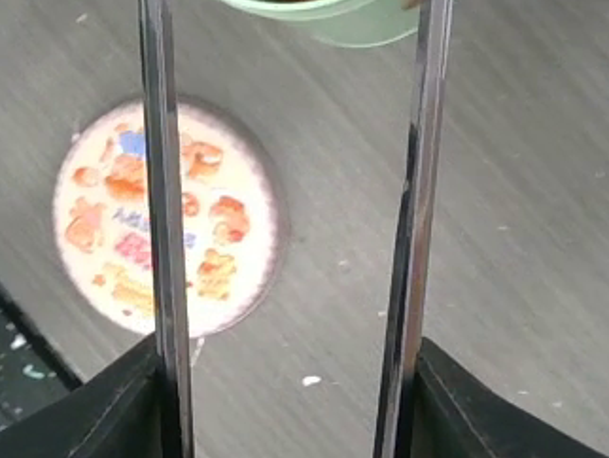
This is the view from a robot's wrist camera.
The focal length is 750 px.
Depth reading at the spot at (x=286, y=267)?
About 41.1 cm from the camera.

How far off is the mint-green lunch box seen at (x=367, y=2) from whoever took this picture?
The camera is 24.5 cm from the mint-green lunch box seen at (x=367, y=2).

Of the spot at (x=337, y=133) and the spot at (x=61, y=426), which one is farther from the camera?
the spot at (x=337, y=133)

